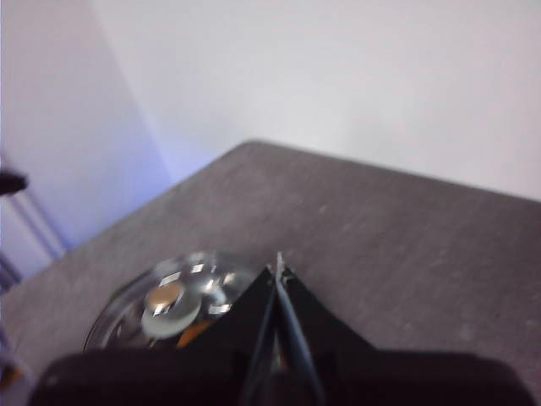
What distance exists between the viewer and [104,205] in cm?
157.1

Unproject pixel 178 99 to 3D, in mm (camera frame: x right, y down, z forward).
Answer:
(-346, -359, 1341)

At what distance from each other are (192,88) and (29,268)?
92.5 cm

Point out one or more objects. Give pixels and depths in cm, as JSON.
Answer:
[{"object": "lid", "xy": [173, 305], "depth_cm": 42.2}]

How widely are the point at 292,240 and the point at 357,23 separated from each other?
17.62 inches

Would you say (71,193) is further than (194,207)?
Yes

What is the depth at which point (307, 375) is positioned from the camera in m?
0.079

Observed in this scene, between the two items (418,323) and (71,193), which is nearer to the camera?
(418,323)

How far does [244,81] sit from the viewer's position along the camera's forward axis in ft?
3.491

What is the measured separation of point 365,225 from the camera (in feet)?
2.435

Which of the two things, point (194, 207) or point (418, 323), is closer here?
point (418, 323)

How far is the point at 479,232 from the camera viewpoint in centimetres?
66.8

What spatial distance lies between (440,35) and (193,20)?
0.687 meters

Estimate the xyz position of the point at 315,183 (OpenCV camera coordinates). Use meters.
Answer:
(0.091, -0.044, 0.899)

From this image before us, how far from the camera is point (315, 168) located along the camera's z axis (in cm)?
95.4

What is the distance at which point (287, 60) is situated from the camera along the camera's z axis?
36.29 inches

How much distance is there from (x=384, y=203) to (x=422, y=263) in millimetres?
182

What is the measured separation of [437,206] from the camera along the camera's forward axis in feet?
2.443
